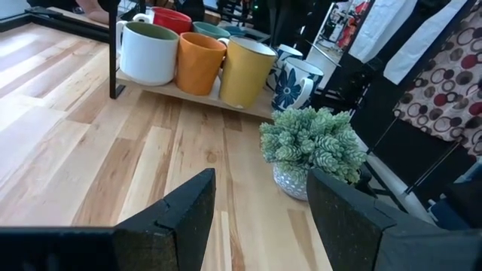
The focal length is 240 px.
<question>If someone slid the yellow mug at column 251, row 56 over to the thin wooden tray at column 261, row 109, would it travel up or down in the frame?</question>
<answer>down</answer>
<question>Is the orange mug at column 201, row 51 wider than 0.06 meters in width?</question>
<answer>yes</answer>
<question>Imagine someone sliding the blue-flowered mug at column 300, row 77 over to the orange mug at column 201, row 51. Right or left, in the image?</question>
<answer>left</answer>
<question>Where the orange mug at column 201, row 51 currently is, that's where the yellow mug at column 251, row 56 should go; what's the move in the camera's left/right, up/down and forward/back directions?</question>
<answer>0.089 meters left; 0.005 meters up; 0.014 meters back</answer>
